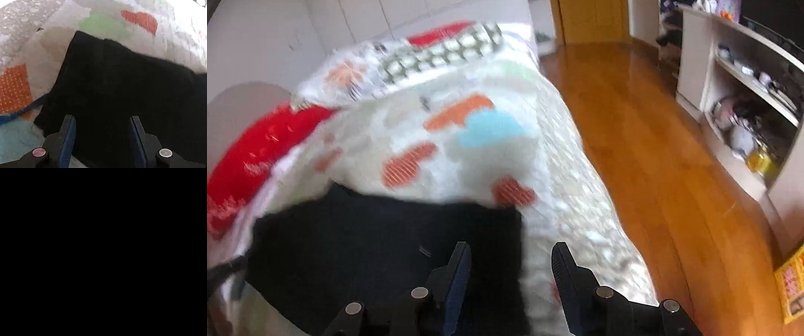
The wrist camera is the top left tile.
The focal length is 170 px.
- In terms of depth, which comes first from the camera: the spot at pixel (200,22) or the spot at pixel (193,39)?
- The spot at pixel (193,39) is nearer.
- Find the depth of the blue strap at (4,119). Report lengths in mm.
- Estimated at 156 millimeters.
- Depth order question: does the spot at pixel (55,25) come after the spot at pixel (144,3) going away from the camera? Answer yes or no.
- No.
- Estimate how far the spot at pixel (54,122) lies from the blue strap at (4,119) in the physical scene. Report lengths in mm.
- roughly 53 millimeters
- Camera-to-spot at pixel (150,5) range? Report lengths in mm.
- Estimated at 430 millimeters.
